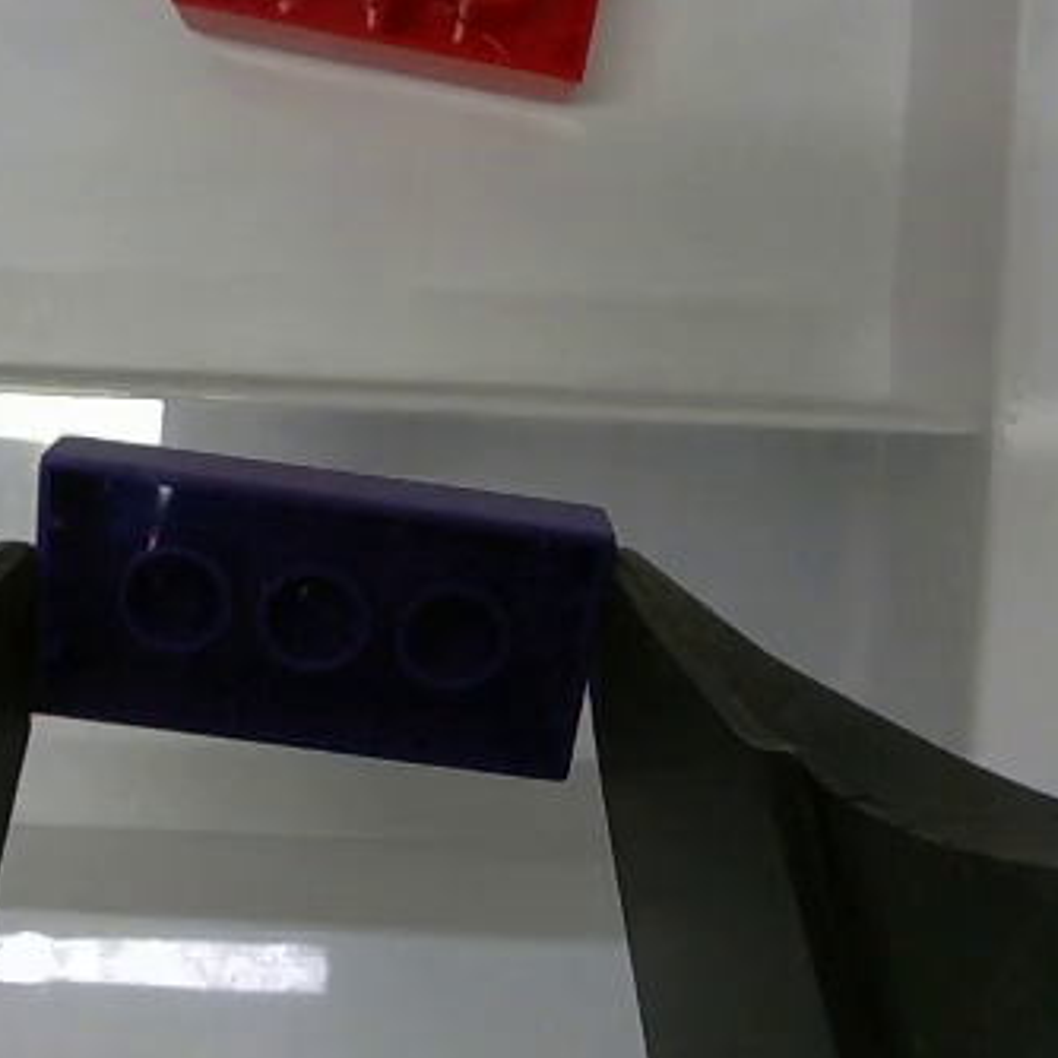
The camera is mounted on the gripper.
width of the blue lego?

3.1 centimeters.

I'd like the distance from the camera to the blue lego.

13.4 centimeters.

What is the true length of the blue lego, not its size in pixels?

6.0 centimeters.

